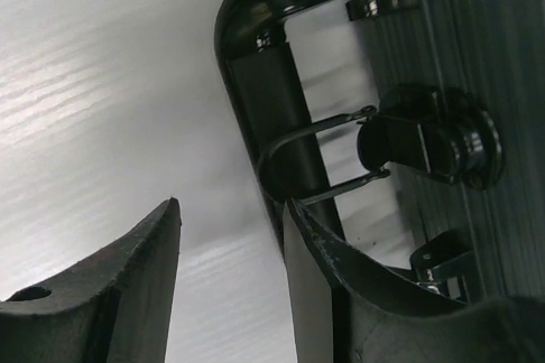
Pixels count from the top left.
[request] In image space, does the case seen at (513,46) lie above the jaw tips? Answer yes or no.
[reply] Yes
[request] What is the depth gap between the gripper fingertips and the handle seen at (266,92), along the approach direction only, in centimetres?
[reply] 3.4
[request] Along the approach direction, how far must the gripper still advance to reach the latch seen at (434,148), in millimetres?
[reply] 6
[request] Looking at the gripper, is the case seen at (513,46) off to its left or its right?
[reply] right
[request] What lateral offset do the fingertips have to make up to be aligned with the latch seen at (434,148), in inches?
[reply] right 2.5
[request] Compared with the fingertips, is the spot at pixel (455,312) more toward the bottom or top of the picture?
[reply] Bottom
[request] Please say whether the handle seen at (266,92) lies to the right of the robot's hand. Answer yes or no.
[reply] Yes
